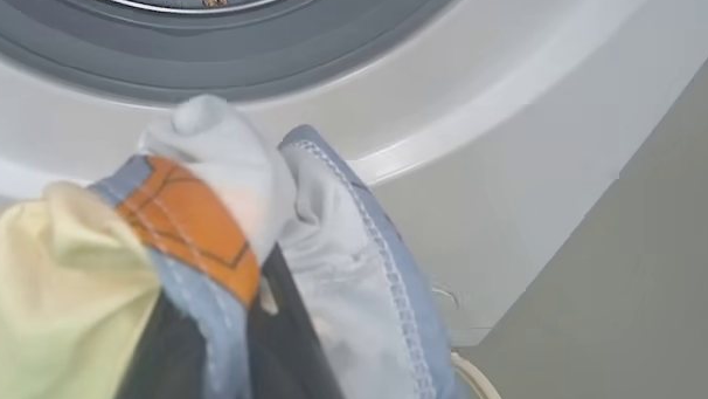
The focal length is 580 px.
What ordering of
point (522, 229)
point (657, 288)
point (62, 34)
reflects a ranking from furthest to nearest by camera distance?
point (657, 288)
point (522, 229)
point (62, 34)

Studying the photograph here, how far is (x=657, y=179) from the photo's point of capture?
813 mm

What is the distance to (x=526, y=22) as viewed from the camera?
309 millimetres

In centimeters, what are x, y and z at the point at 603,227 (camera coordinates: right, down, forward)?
(28.1, 3.0, 72.3)

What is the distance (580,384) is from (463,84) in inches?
14.12

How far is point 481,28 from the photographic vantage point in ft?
1.004

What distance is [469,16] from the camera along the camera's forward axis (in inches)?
11.78

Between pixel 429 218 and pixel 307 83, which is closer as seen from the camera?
pixel 307 83

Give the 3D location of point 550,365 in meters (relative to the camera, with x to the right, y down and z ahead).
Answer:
(0.174, 0.149, 0.576)

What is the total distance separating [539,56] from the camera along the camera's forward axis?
32.1 centimetres

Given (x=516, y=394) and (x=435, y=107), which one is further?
(x=516, y=394)

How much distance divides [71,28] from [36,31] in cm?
1.8

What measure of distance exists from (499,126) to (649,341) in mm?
389

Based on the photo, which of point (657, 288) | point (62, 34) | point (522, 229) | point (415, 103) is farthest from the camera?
point (657, 288)

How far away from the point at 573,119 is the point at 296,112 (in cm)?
16.1

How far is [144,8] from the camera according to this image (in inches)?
11.75

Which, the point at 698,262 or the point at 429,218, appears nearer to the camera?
the point at 429,218

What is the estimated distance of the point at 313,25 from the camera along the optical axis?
0.287 metres

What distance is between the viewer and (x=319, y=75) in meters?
0.303

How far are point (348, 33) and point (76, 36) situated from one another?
0.134m

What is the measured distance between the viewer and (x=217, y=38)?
0.948 feet

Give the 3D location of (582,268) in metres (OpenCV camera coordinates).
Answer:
(0.238, 0.071, 0.670)

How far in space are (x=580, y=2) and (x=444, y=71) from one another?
0.073 meters
